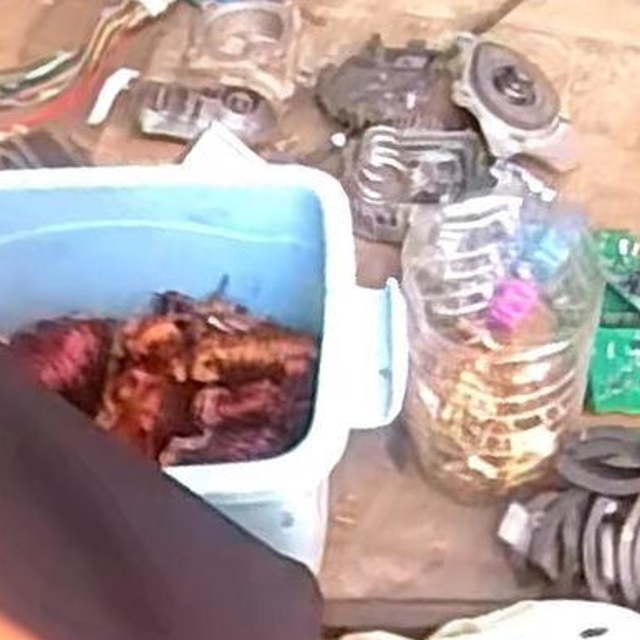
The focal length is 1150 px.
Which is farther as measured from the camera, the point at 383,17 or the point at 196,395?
the point at 383,17

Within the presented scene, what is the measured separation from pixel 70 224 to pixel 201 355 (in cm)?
10.3

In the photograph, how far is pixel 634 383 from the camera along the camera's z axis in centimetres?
70.1

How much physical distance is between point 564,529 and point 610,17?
0.497 meters

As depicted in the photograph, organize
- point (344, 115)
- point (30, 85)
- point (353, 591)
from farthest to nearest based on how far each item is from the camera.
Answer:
point (30, 85), point (344, 115), point (353, 591)

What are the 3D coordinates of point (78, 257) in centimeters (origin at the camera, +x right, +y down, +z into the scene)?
(-13.6, -3.6, 67.2)

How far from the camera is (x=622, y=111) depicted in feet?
2.812

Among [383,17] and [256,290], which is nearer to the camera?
[256,290]

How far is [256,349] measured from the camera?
65.6cm

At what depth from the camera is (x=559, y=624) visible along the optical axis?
553 mm

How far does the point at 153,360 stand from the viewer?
25.37 inches

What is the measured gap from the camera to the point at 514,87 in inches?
31.70

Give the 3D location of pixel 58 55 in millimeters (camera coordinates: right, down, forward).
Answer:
(-215, -219, 958)

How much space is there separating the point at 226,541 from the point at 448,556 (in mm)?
224

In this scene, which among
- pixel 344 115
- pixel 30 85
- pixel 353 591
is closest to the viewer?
pixel 353 591

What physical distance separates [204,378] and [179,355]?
21 millimetres

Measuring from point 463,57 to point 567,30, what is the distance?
0.433 feet

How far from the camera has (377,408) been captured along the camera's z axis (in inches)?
22.54

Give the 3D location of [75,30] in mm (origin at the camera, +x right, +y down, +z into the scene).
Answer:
(-212, -251, 1004)

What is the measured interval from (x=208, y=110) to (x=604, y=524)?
43.5cm

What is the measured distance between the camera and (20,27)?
1004mm

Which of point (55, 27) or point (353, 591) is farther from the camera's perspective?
point (55, 27)

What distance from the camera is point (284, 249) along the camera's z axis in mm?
652
